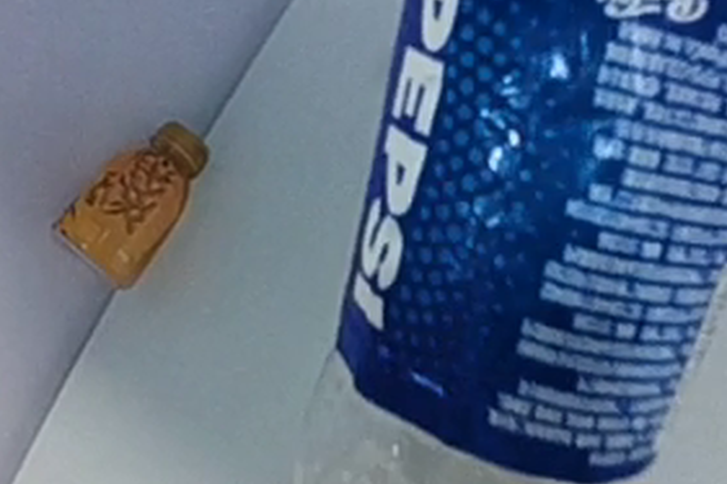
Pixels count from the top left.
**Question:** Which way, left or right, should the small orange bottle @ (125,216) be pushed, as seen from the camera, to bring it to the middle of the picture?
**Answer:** Right

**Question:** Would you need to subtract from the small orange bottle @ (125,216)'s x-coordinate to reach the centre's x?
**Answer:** No

